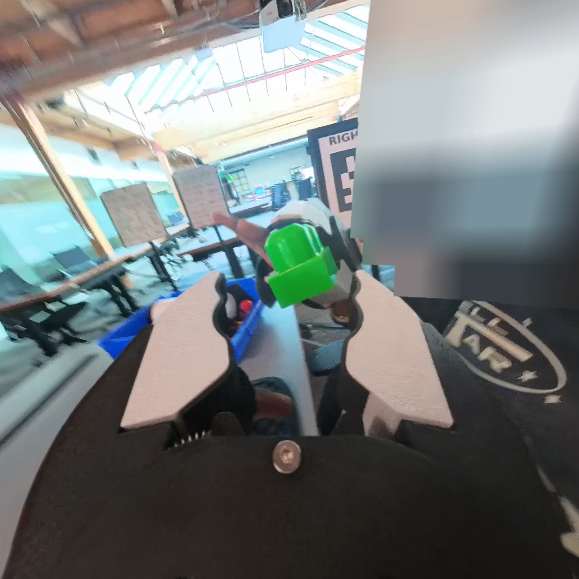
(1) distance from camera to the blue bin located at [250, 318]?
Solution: Estimated at 517 mm.
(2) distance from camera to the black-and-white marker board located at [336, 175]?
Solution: Estimated at 612 mm.
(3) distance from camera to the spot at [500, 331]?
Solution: Estimated at 231 mm.
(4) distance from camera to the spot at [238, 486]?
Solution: Estimated at 45 mm.
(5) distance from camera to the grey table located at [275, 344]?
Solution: Estimated at 496 mm.
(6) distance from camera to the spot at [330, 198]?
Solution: Estimated at 616 mm.
